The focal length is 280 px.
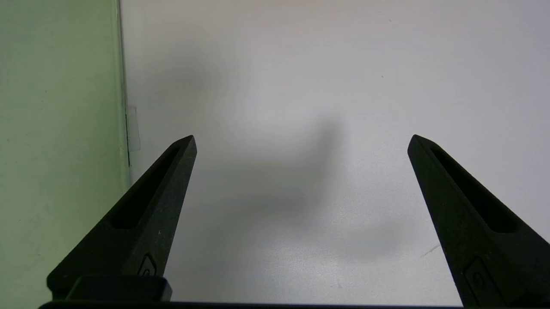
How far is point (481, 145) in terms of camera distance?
0.20 metres

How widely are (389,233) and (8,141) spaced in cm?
26.6

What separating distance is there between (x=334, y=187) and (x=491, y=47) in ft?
0.53

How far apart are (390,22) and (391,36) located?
0.44 inches

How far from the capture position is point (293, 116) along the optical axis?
0.20 meters

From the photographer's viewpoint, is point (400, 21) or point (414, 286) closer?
point (414, 286)

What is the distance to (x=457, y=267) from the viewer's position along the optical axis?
0.271 feet

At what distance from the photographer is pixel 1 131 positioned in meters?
0.19

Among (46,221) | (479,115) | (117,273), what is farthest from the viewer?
(479,115)

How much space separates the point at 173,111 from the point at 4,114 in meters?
0.11

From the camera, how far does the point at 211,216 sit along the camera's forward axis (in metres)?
0.19

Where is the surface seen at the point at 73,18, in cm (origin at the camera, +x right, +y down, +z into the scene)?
(-14.6, -9.9, 19.7)

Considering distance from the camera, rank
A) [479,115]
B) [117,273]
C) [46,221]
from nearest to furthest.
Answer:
[117,273] < [46,221] < [479,115]

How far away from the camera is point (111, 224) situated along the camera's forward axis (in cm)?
7.3

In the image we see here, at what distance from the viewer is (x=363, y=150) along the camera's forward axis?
0.20 meters

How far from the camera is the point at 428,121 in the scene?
20.1 centimetres

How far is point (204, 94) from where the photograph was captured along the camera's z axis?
197 millimetres

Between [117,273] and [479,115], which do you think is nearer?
[117,273]

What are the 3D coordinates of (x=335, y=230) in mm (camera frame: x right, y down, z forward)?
(40, 51, 190)

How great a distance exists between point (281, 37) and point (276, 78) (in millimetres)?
32

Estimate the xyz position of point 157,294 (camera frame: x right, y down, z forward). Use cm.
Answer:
(-2.4, 2.7, 5.5)

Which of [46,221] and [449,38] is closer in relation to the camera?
[46,221]

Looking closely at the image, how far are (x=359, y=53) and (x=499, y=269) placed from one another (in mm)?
174
